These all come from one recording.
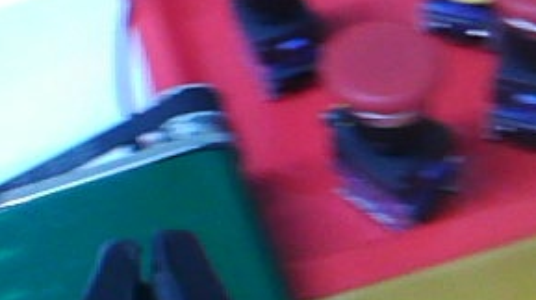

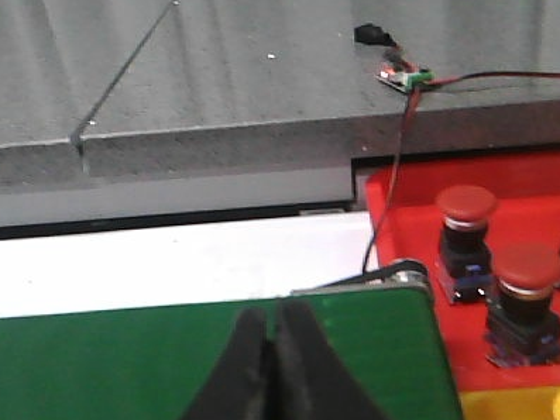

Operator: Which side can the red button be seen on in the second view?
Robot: right
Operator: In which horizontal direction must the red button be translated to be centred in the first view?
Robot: left
